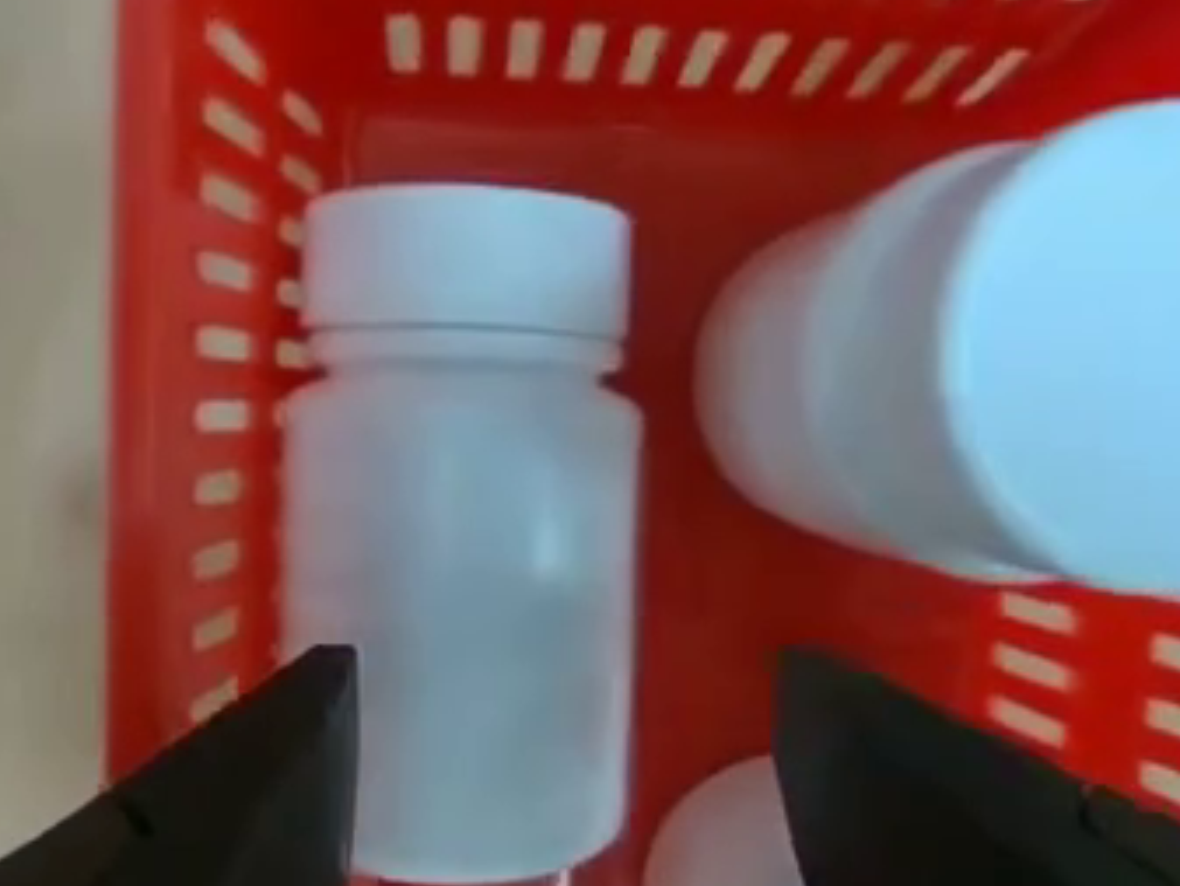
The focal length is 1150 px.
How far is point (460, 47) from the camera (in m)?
0.132
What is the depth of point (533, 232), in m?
0.115
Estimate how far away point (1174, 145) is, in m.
0.090
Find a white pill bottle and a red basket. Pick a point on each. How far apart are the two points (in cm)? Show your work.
White pill bottle: pixel (463, 555), depth ≈ 11.6 cm
Red basket: pixel (187, 306), depth ≈ 10.2 cm
Difference in the image plane ≈ 3.3 cm
Depth difference = 11.6 - 10.2 = 1.4 cm
Distance = sqrt(difference in the image plane^2 + depth difference^2) = sqrt(3.3^2 + 1.4^2) = 3.6 cm
